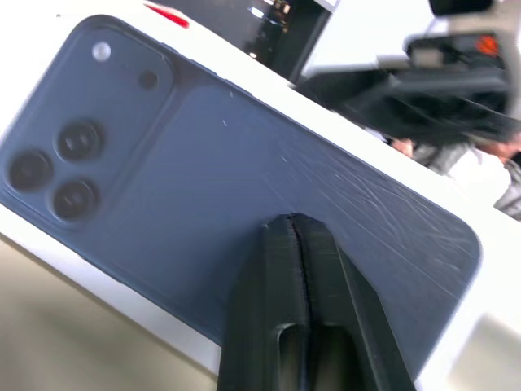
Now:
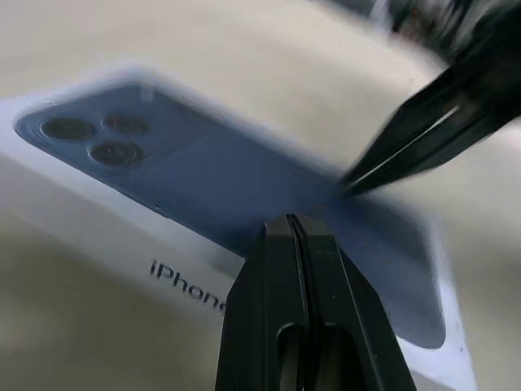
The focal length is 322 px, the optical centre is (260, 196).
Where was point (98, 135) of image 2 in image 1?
moved
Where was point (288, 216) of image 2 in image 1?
on the gripper
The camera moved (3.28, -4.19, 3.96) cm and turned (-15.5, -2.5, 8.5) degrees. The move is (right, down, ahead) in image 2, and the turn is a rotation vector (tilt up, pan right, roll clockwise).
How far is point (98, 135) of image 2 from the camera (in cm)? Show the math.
Same point in image 1: it moved, so can't triangulate
Depth by eye ≈ 12.0 cm
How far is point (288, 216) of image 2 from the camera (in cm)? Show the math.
Same point in image 1: it moves with the camera, so can't triangulate
Depth by eye ≈ 8.8 cm
